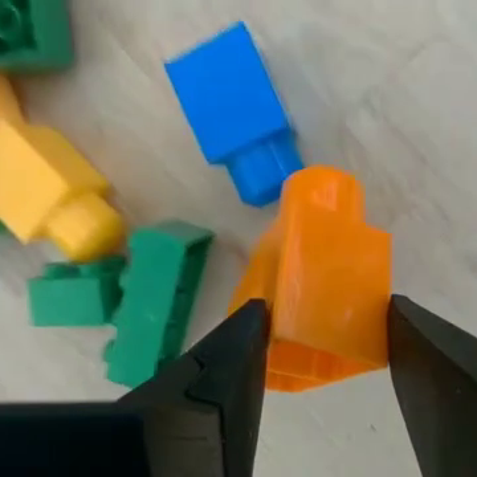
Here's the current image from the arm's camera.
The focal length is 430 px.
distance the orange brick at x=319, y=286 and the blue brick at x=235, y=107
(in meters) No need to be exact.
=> around 0.08 metres
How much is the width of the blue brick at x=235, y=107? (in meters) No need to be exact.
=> around 0.03 metres
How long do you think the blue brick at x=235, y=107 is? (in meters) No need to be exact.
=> around 0.06 metres
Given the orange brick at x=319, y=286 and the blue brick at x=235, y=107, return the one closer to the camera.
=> the orange brick
